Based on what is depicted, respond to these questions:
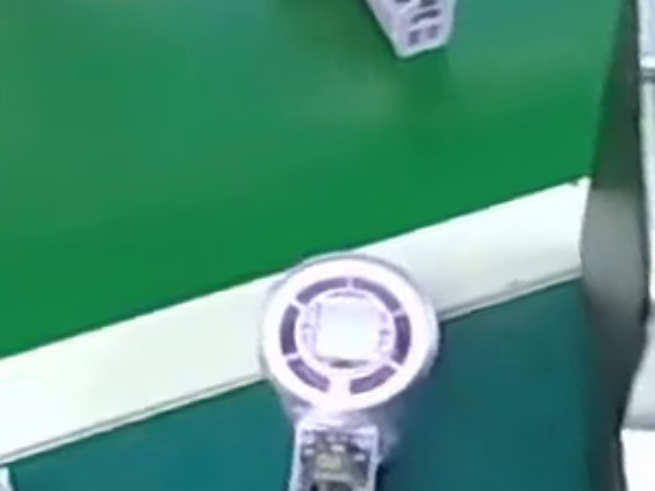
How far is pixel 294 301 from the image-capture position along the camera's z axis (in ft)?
1.67

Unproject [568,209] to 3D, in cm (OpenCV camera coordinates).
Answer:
(9.2, -1.4, 58.4)

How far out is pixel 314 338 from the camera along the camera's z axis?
1.642 ft

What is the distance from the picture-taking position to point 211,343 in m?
0.57

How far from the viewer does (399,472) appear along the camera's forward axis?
578mm

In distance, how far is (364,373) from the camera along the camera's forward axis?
495 mm

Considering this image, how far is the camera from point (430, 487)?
0.57 metres

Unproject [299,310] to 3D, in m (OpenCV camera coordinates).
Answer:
(-0.009, 0.021, 0.506)

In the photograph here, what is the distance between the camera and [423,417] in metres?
0.58

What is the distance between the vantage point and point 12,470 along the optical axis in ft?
1.71

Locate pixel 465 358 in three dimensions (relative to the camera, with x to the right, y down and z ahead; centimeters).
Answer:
(5.2, 4.2, 57.3)

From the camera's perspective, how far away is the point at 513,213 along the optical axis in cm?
59.2
